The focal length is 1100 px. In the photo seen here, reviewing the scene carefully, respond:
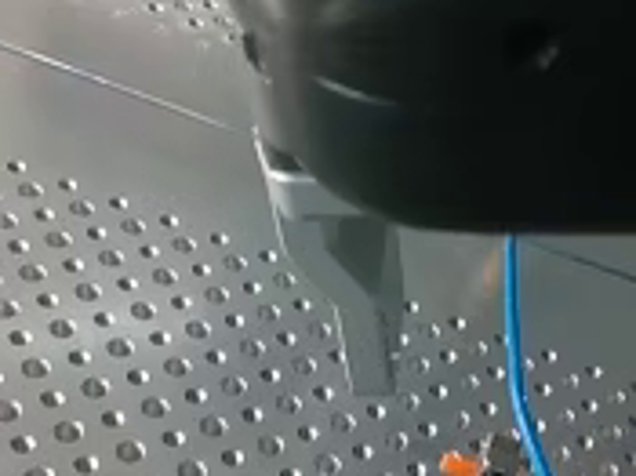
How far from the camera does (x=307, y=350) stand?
41.4 cm

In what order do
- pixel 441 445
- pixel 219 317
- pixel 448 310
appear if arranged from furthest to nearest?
pixel 448 310 > pixel 219 317 > pixel 441 445

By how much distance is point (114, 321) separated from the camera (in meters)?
0.41

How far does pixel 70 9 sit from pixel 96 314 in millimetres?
193

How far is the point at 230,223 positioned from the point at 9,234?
0.08 metres

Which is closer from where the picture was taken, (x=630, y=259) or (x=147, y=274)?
(x=147, y=274)

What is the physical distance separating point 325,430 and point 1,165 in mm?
168

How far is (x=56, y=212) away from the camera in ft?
1.45

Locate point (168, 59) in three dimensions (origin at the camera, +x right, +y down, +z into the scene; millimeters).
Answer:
(-66, -81, 534)

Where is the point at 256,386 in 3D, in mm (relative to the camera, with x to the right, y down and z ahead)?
(-22, 53, 396)

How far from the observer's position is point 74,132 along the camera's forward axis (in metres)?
0.48

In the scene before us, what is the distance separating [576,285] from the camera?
0.48 metres

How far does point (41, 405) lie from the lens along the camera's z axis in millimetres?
374

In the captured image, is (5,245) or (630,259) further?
(630,259)

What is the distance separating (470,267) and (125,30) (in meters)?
0.20

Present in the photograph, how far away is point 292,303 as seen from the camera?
43.1cm

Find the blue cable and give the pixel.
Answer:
[517, 372]

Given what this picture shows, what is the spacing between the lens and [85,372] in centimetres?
38.8
